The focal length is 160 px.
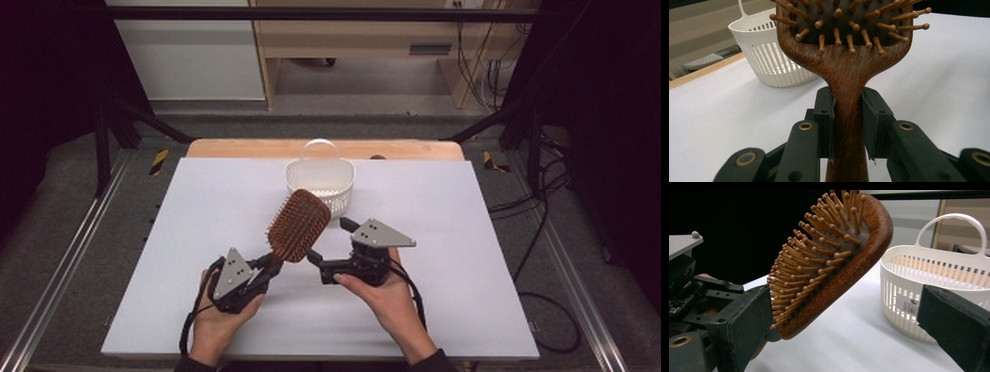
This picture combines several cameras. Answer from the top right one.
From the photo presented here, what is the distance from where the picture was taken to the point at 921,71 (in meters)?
0.263

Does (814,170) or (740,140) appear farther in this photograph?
(740,140)

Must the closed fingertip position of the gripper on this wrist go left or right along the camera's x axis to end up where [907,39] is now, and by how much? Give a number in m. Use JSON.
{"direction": "right", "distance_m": 0.028}

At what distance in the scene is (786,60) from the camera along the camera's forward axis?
246mm

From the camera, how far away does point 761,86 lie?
29.3 centimetres

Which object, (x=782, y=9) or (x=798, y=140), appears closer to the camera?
(x=798, y=140)

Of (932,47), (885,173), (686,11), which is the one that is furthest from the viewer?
(686,11)

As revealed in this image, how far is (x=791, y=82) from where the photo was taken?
27.1 cm

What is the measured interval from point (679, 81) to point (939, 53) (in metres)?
0.555

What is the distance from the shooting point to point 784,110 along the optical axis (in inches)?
9.37

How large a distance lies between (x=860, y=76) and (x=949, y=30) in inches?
15.47

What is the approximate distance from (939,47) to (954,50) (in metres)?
0.025

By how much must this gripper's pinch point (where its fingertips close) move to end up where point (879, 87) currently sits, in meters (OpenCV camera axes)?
(0.066, -0.013, 0.135)

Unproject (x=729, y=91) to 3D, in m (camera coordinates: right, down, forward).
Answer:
(-0.181, 0.001, 0.294)

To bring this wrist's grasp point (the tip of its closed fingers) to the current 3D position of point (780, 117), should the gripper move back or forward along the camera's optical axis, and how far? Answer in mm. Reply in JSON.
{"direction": "forward", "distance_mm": 115}

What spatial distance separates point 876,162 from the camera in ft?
0.538

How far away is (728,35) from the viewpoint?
122.7cm

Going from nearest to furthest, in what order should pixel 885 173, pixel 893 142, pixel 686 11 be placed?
pixel 893 142, pixel 885 173, pixel 686 11

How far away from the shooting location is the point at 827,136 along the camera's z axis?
74 mm

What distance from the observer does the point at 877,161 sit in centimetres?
16.4

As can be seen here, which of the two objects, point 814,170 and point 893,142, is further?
point 893,142

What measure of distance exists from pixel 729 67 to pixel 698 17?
1.033 meters

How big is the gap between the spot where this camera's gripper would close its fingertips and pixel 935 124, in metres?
0.137

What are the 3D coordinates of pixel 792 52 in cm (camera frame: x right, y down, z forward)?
(-1.9, -2.0, 8.6)

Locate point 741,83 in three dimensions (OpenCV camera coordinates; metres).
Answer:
(-0.166, -0.014, 0.307)

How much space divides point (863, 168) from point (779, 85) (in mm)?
221
